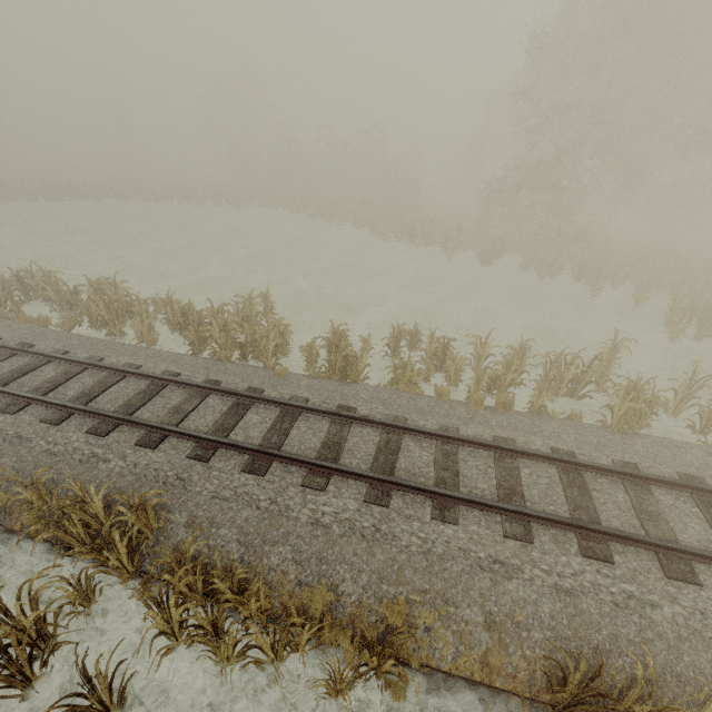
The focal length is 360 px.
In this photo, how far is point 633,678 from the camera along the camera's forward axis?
4684 millimetres

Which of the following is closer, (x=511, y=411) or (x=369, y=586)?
(x=369, y=586)

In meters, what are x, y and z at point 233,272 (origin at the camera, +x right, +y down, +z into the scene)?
(-7.06, -4.82, 20.44)

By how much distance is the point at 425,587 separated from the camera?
17.9ft

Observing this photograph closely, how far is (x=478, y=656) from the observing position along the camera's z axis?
4988 millimetres

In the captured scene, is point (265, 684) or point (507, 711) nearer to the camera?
point (507, 711)

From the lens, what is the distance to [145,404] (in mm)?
8500

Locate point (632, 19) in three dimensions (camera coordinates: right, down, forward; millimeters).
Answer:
(12534, -15258, 16141)

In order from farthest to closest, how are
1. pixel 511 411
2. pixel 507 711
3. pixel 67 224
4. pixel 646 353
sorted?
pixel 67 224, pixel 646 353, pixel 511 411, pixel 507 711

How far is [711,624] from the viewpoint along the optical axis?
5156mm

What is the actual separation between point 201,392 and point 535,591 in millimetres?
7928

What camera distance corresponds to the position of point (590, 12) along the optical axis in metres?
20.5

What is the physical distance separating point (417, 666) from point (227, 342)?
914 centimetres

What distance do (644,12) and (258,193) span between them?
3067 centimetres

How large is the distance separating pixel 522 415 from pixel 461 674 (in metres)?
5.76

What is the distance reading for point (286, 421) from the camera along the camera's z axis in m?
8.16

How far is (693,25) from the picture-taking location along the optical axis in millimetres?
17078

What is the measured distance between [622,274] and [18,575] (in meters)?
24.4

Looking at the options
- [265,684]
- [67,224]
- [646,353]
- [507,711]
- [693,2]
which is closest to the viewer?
[507,711]

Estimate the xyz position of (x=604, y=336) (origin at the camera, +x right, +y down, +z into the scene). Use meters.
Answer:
(10.37, -0.81, 14.85)

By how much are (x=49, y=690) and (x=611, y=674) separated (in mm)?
7678

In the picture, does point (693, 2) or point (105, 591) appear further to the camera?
point (693, 2)

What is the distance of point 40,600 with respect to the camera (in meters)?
5.89
